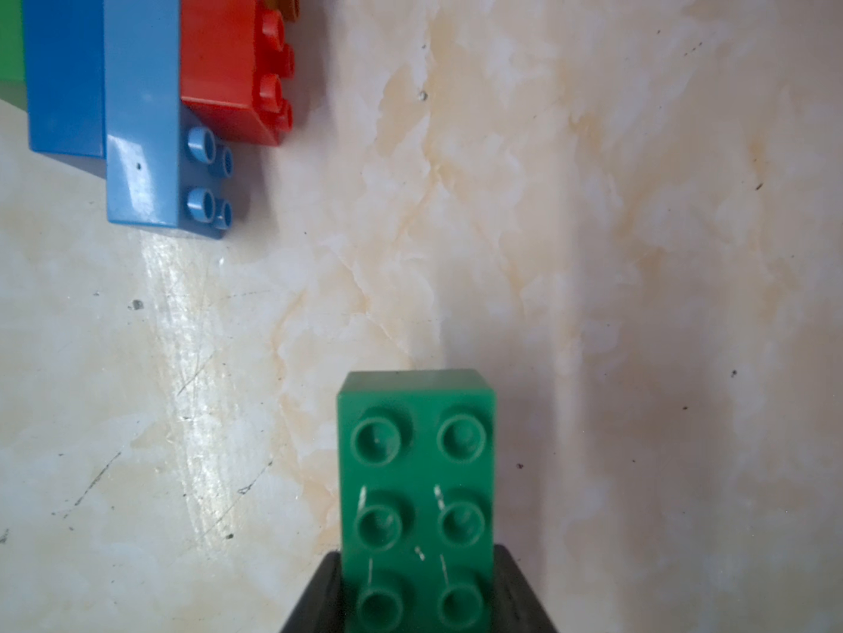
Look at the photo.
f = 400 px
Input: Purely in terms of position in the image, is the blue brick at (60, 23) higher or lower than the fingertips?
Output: Higher
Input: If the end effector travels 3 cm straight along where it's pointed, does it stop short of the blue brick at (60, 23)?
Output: Yes
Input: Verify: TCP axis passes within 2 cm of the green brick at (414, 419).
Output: No
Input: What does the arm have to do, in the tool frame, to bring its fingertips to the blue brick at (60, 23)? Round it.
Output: Left 9 cm, then up 11 cm, then forward 6 cm
